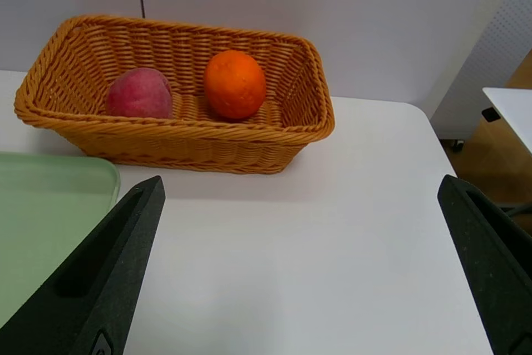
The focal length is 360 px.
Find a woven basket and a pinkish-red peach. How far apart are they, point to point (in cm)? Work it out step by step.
Woven basket: at (101, 45), depth: about 43.5 cm
Pinkish-red peach: at (138, 98), depth: about 35.4 cm
Difference in the image plane: about 11.6 cm
Depth difference = 43.5 - 35.4 = 8.1 cm
Straight-line distance = sqrt(difference in the image plane^2 + depth difference^2) = sqrt(11.6^2 + 8.1^2) = 14.1 cm
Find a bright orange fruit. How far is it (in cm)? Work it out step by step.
Pixel: (235, 79)
Opposite edges: (204, 84), (265, 84)
Apparent size = 265 - 204 = 61 px
Actual size: about 6.9 cm
Distance = focal length * actual size / apparent size = 360 * 6.9 / 61 = 40.7 cm
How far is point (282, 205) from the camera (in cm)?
39.3
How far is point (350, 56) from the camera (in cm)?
48.9
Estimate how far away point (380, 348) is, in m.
0.305
